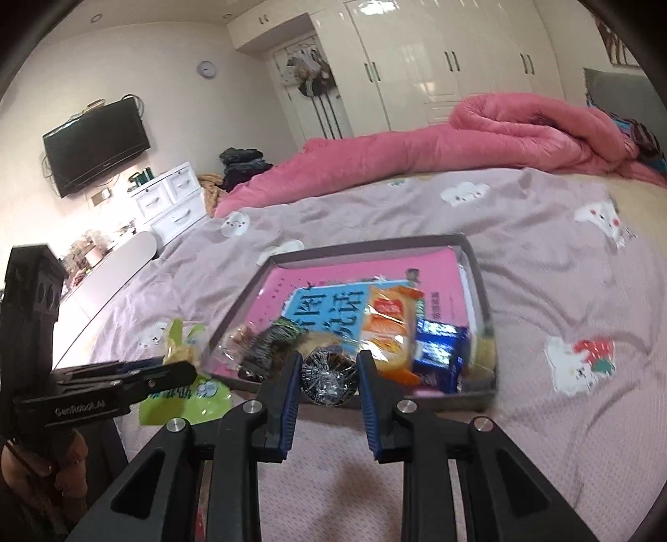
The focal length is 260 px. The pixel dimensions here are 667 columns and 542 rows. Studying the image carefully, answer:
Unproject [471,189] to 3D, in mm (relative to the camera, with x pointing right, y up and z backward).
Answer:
(273, 197, -413)

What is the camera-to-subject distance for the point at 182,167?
1.38 meters

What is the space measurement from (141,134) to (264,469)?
208.8 centimetres

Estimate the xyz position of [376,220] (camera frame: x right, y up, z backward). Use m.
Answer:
(0.081, 0.125, -0.436)

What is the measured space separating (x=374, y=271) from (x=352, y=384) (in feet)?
0.82

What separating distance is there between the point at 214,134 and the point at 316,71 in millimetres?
1569

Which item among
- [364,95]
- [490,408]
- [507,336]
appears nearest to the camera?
[490,408]

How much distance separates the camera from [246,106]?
222.8 centimetres

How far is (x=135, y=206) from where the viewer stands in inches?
44.09

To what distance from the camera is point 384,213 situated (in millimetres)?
435

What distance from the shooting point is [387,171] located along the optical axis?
0.68 meters

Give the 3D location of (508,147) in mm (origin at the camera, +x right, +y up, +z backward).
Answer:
(500, 405, -503)

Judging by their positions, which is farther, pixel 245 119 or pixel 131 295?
pixel 245 119

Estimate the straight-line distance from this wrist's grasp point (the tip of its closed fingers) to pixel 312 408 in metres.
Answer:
0.11

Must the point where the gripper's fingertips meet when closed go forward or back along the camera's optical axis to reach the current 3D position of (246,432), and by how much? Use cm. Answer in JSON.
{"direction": "back", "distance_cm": 6.5}

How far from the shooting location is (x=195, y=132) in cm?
172.5

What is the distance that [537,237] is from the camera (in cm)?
25.9

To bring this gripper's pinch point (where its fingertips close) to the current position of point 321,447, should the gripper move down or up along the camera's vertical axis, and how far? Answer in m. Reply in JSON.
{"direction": "down", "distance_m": 0.092}

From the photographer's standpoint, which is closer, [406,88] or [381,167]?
[381,167]

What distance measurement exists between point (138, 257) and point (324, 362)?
151.4cm

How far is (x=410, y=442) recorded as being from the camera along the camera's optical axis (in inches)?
2.45

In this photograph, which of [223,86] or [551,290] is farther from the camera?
[223,86]

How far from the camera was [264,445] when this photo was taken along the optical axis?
0.06 metres

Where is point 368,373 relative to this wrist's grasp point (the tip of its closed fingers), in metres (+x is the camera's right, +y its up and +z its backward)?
(0.014, 0.004, 0.032)

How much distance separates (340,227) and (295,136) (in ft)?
10.97

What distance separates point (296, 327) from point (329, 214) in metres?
0.35

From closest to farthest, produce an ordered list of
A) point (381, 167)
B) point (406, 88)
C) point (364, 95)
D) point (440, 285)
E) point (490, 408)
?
1. point (490, 408)
2. point (440, 285)
3. point (381, 167)
4. point (406, 88)
5. point (364, 95)
